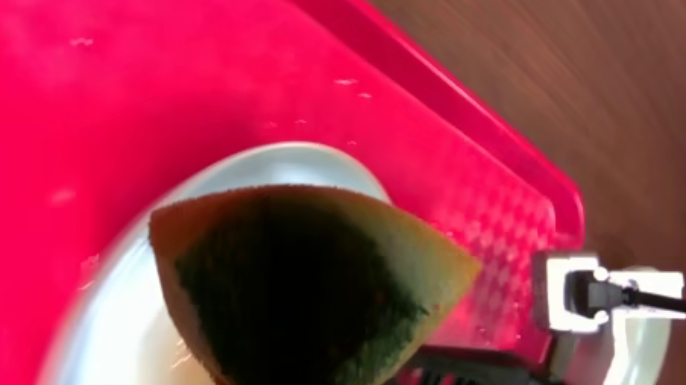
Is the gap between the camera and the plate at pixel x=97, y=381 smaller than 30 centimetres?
Yep
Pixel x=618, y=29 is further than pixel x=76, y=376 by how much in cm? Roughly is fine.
23 centimetres
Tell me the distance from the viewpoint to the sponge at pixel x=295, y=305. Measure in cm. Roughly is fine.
7 centimetres
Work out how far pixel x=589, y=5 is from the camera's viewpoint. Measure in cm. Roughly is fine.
37 centimetres
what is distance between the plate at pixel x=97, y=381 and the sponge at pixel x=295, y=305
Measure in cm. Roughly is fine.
14 centimetres
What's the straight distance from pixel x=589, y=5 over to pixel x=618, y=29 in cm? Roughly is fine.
5 centimetres
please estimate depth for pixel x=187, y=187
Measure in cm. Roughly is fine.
19 centimetres
